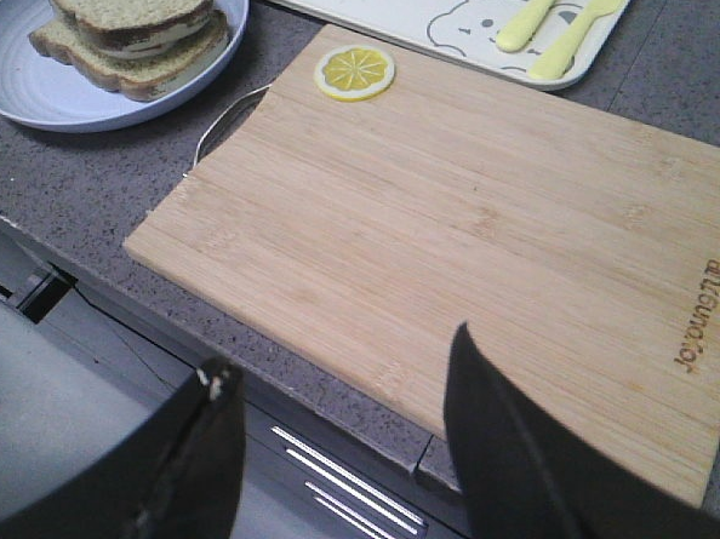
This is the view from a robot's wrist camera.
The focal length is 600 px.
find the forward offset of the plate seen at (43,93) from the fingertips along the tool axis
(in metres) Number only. 0.380
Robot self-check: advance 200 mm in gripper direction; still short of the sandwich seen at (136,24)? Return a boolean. true
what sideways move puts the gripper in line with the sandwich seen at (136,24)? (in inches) left: 5.5
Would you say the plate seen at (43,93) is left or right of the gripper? left
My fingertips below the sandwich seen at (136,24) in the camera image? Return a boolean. true
